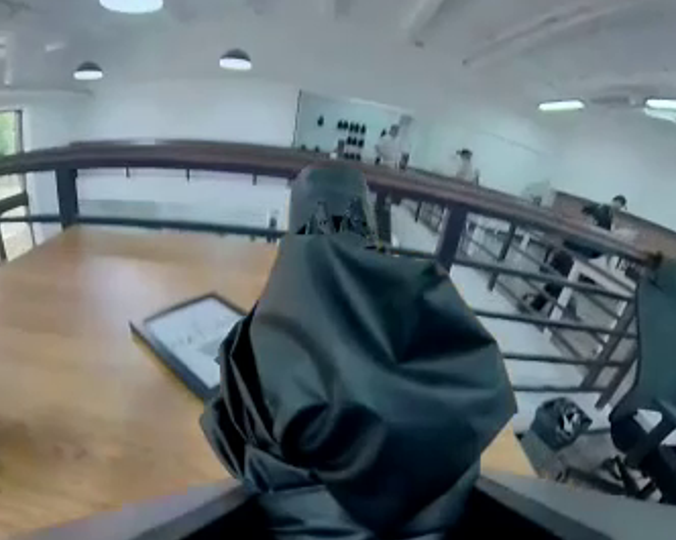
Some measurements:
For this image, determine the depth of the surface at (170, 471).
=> It's 0.2 m away.
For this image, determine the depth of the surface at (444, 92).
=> It's 6.0 m away.
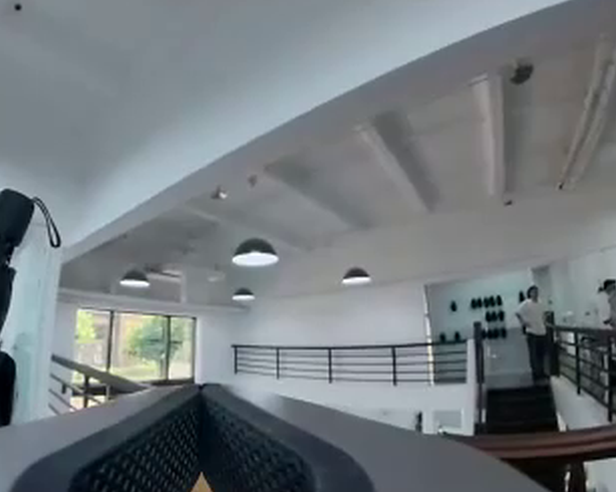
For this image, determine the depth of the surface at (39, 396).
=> It's 2.1 m away.
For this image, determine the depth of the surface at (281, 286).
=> It's 8.0 m away.
